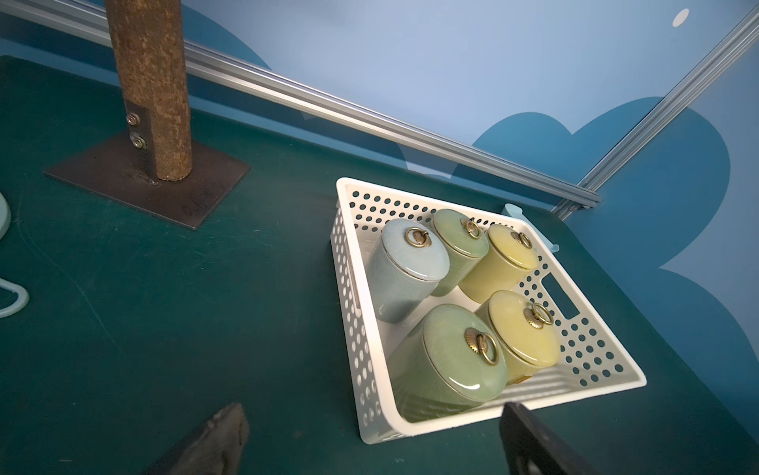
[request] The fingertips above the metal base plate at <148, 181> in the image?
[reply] no
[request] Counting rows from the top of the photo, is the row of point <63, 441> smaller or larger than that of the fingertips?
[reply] larger
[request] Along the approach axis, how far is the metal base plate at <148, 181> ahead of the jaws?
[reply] approximately 233mm
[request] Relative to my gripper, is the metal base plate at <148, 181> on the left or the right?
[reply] left
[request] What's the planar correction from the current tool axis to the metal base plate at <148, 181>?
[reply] left 248mm / up 26mm
